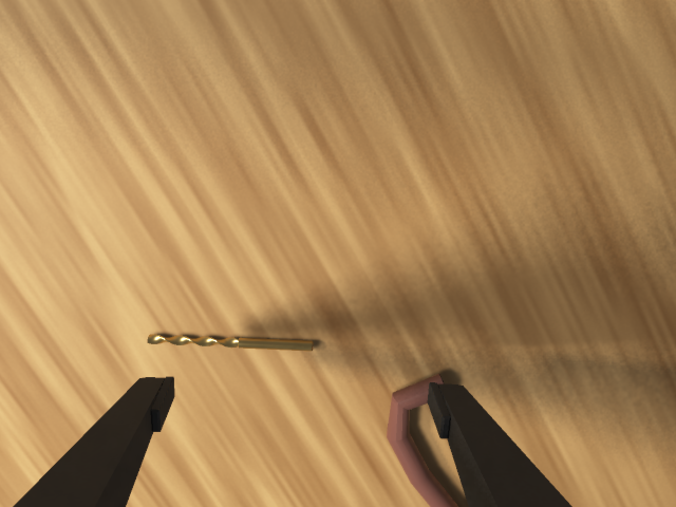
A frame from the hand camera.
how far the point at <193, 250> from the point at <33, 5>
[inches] Roughly 3.0 in
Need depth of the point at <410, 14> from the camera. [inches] Roughly 6.0 in
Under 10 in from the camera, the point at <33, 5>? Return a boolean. True
